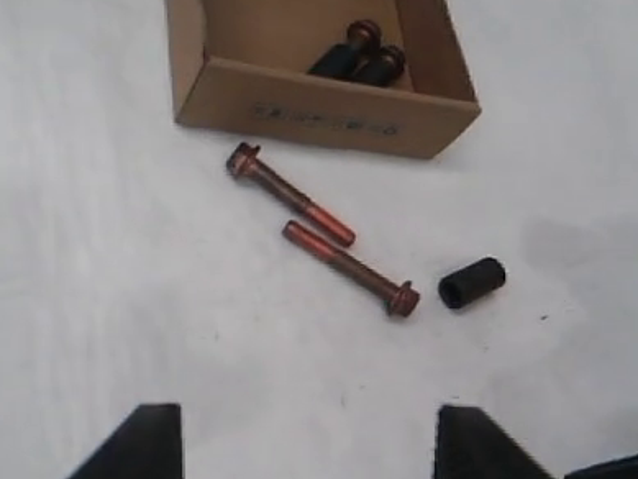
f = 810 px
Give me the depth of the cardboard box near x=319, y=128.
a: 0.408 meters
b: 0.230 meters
a
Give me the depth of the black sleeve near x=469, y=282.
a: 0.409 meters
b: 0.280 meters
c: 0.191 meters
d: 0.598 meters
a
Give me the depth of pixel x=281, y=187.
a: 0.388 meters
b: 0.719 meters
a
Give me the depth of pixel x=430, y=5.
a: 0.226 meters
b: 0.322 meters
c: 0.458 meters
c
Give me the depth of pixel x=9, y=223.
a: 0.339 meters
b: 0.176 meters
a
